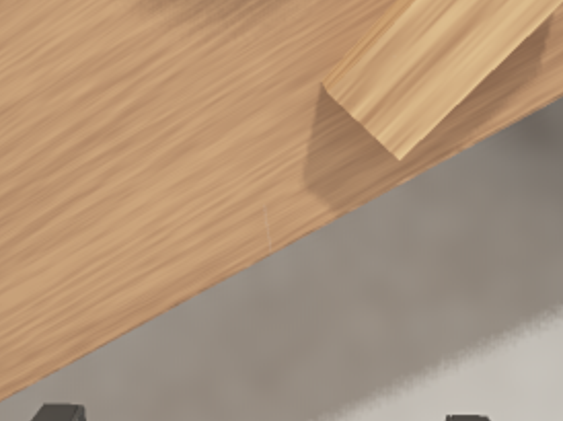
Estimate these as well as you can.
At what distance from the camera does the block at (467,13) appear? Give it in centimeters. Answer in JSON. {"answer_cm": 15.5}
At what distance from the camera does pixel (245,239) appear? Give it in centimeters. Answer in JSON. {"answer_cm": 20.5}
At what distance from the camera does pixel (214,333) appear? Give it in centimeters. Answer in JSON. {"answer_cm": 80.8}
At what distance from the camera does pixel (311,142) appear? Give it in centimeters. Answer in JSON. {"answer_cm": 19.2}
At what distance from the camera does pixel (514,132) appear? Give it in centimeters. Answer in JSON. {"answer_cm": 83.5}
